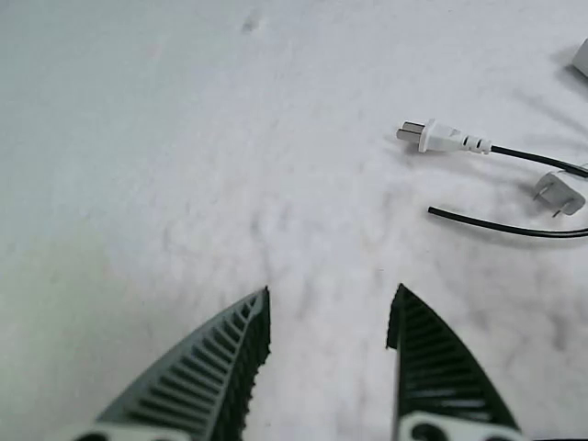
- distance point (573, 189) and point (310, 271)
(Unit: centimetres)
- 14.0 centimetres
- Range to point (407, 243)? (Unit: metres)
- 0.221 metres
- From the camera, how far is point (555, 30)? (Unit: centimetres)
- 29.8 centimetres
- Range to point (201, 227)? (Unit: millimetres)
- 238 millimetres
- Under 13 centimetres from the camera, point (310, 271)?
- nope
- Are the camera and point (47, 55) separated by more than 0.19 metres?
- yep
